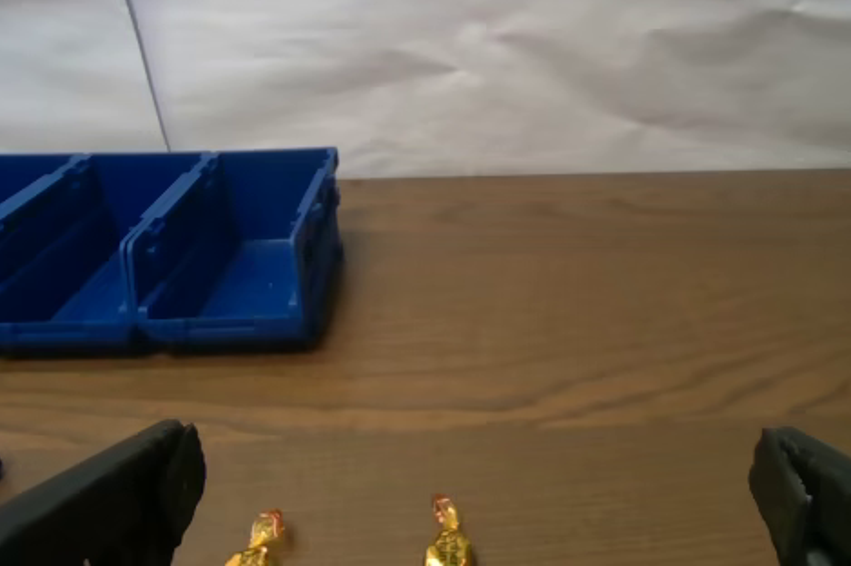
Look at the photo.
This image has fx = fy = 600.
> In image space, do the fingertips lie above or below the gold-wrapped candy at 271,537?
Above.
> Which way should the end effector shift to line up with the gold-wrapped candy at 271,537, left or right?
Left.
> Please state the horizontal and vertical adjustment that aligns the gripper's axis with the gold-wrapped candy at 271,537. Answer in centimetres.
9.5 cm to the left, then 16.3 cm down.
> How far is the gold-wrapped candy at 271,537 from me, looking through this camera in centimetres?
About 26.0 cm.
